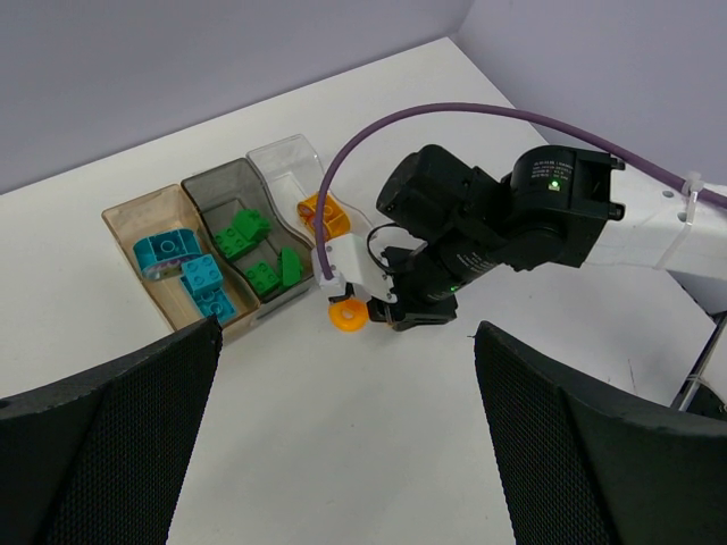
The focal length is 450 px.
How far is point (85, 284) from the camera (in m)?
0.453
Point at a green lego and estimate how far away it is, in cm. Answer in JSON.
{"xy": [291, 267], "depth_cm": 49.6}
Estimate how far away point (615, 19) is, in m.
0.664
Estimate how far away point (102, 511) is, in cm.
8.5
